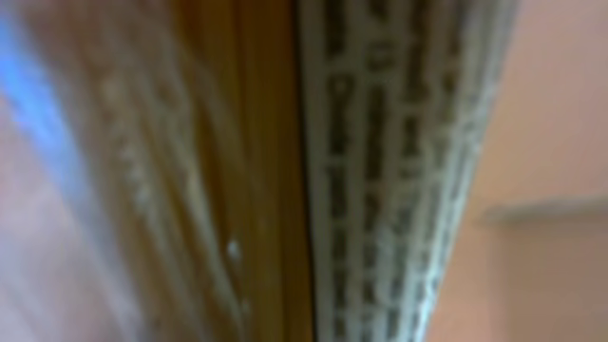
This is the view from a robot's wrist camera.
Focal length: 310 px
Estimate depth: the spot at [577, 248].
622 millimetres.
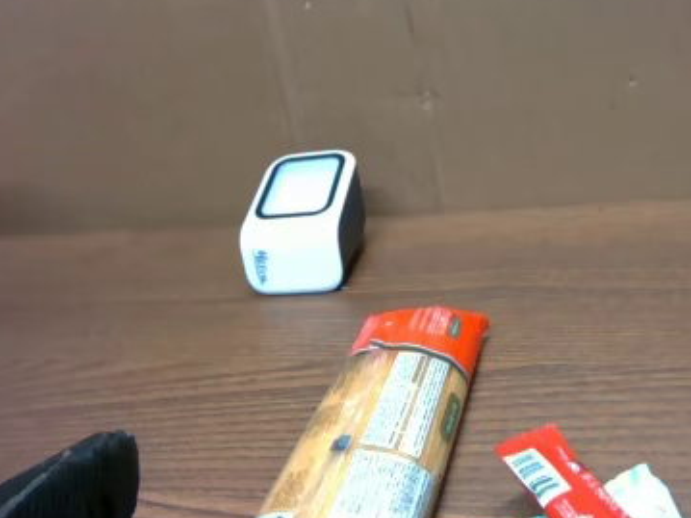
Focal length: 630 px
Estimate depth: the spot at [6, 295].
694 millimetres.
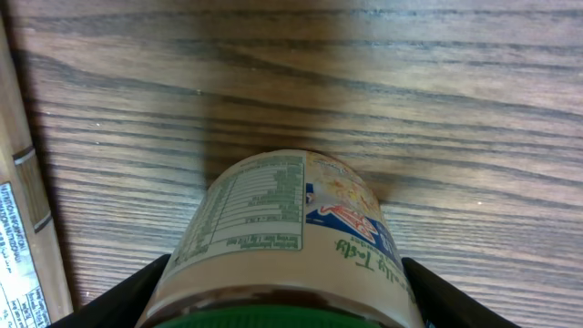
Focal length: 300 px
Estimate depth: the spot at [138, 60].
91 millimetres.
